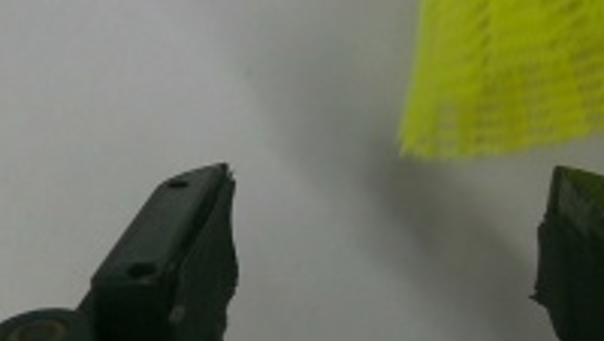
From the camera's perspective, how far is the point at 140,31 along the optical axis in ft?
0.471

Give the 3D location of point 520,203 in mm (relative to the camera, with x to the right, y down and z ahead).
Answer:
(46, 7, 136)

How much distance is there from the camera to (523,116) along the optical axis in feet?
0.433

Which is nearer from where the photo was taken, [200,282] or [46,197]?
[200,282]

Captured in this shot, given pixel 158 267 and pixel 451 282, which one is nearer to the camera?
pixel 158 267

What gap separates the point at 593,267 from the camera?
0.273 ft

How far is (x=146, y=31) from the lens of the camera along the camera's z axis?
14.4 cm

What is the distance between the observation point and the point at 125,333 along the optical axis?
0.225ft

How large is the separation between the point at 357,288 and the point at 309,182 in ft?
0.084

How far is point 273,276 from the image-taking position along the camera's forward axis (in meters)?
0.146

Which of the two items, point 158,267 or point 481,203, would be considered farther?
point 481,203

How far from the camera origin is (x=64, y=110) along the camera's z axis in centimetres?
14.8

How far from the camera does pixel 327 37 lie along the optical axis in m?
0.138

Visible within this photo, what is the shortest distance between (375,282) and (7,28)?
0.099m

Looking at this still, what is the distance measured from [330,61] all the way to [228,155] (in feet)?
0.099

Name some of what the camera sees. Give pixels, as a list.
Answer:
- skirt (593,1)

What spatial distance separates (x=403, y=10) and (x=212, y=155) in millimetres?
51

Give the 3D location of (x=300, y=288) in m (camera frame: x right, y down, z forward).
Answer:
(0.000, 0.026, 0.146)
